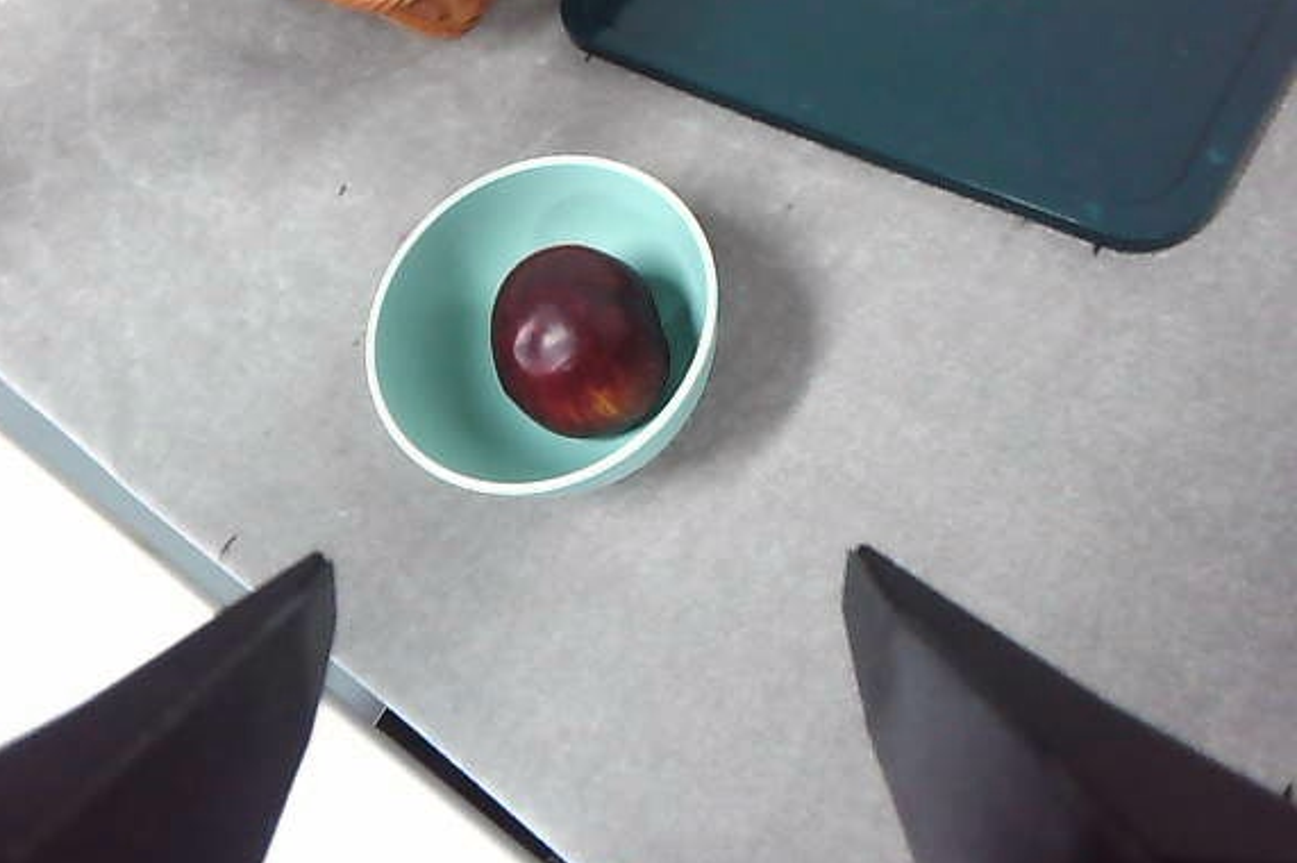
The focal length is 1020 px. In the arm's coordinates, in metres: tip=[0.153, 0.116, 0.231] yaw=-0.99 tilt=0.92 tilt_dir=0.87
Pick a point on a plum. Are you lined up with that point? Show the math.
Plum: at (575, 344)
Going straight down, the gripper lands at: (836, 767)
Gap right in the picture ≈ -0.060 m
Gap up in the picture ≈ 0.117 m
Picture right, in the arm's axes = (cos(yaw), sin(yaw)) = (cos(-0.99), sin(-0.99)) = (0.549, -0.836)
Picture up, in the arm's axes = (-sin(yaw), cos(yaw)) = (0.836, 0.549)
Move = gap right × picture right + gap up × picture up = -0.060 × (0.549, -0.836) + 0.117 × (0.836, 0.549) = (0.065, 0.114) m
Target = tip + move = (0.153, 0.116) + (0.065, 0.114) = (0.218, 0.230) m
Length of the move = √(0.065² + 0.114²) = 0.131 m
Lined up (within 0.02 m)? 0.131 ≥ 0.02, so no
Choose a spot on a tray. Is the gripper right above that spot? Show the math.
Tray: at (934, 1)
Going straight down, the gripper lands at: (836, 767)
Gap right in the picture ≈ 0.067 m
Gap up in the picture ≈ 0.267 m
Picture right, in the arm's axes = (cos(yaw), sin(yaw)) = (cos(-0.99), sin(-0.99)) = (0.549, -0.836)
Picture up, in the arm's axes = (-sin(yaw), cos(yaw)) = (0.836, 0.549)
Move = gap right × picture right + gap up × picture up = 0.067 × (0.549, -0.836) + 0.267 × (0.836, 0.549) = (0.260, 0.091) m
Target = tip + move = (0.153, 0.116) + (0.260, 0.091) = (0.413, 0.207) m
Length of the move = √(0.260² + 0.091²) = 0.275 m
Lined up (within 0.02 m)? 0.275 ≥ 0.02, so no
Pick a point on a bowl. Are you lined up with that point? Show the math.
Bowl: at (439, 330)
Going straight down, the gripper lands at: (836, 767)
Gap right in the picture ≈ -0.123 m
Gap up in the picture ≈ 0.148 m
Picture right, in the arm's axes = (cos(yaw), sin(yaw)) = (cos(-0.99), sin(-0.99)) = (0.549, -0.836)
Picture up, in the arm's axes = (-sin(yaw), cos(yaw)) = (0.836, 0.549)
Move = gap right × picture right + gap up × picture up = -0.123 × (0.549, -0.836) + 0.148 × (0.836, 0.549) = (0.056, 0.184) m
Target = tip + move = (0.153, 0.116) + (0.056, 0.184) = (0.209, 0.300) m
Length of the move = √(0.056² + 0.184²) = 0.192 m
Lined up (within 0.02 m)? 0.192 ≥ 0.02, so no
